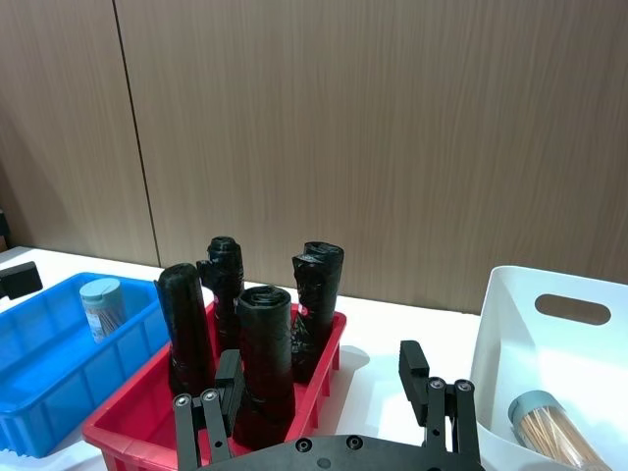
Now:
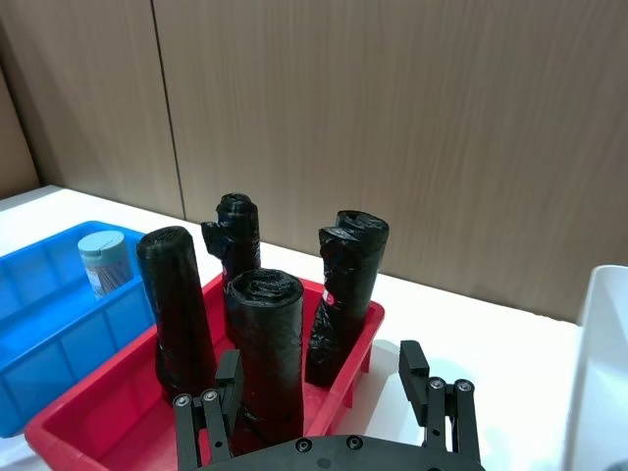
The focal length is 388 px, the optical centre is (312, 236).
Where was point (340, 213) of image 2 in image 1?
[306, 244]
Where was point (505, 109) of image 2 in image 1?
[418, 159]
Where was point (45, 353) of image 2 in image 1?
[73, 380]
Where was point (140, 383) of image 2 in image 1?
[157, 395]
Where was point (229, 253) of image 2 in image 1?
[220, 284]
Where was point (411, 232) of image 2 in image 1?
[360, 257]
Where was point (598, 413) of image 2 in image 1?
[508, 376]
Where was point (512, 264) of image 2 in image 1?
[440, 275]
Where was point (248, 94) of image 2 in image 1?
[216, 156]
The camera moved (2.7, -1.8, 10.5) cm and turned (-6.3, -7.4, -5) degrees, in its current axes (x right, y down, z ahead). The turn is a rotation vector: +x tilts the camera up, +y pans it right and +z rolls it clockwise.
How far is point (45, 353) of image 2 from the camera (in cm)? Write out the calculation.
Match in image 1: (73, 380)
Lens distortion: small
Without the rotation = (73, 380) rotated by (6.3, 7.4, 5) degrees = (135, 308)
Shift in x = 135 - 45 = 90 px
Pixels from centre = 135 - 312 = -177 px
Depth = (focal length · move right - pixels from centre · move ahead) / shift = (388 · 2.7 - (-177) · 10.5) / 90 = (1047.6 - (-1858.5)) / 90 = 2906.1 / 90 = 32.3 cm
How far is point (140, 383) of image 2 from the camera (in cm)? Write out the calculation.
Match in image 1: (157, 395)
Lens distortion: small
Without the rotation = (157, 395) rotated by (6.3, 7.4, 5) degrees = (207, 331)
Shift in x = 207 - 140 = 67 px
Pixels from centre = 207 - 312 = -105 px
Depth = (focal length · move right - pixels from centre · move ahead) / shift = (388 · 2.7 - (-105) · 10.5) / 67 = (1047.6 - (-1102.5)) / 67 = 2150.1 / 67 = 32.1 cm
